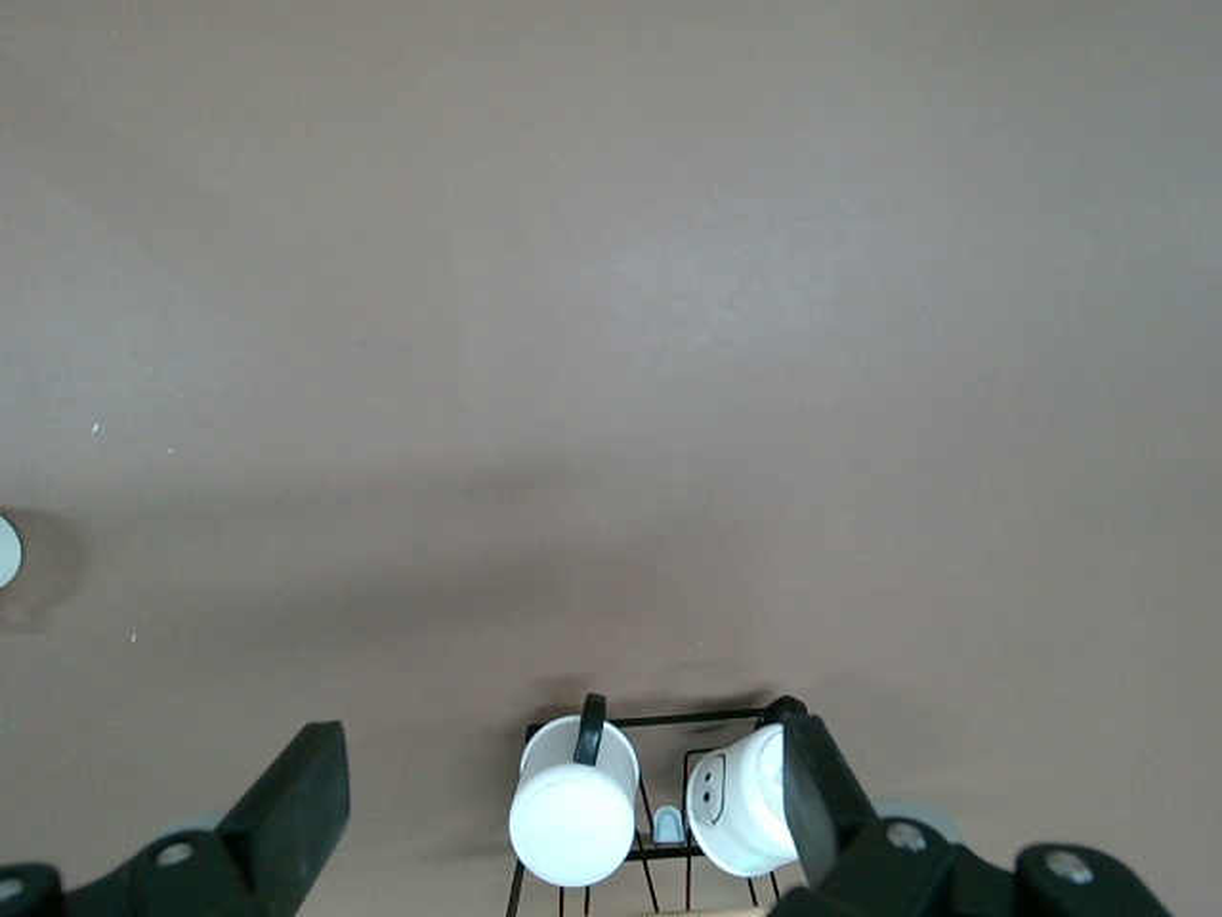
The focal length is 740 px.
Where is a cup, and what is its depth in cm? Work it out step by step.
Location: (579, 774)
Endpoints: (519, 786), (635, 794)
Size in pixels = √((635 - 519)² + (794 - 786)²) = 116 px
True size ≈ 8.0 cm
Distance = focal length · true size / size in pixels = 740 · 8.0 / 116 = 51.0 cm
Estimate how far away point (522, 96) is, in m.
0.578
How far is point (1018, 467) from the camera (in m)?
0.614
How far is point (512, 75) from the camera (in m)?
0.576
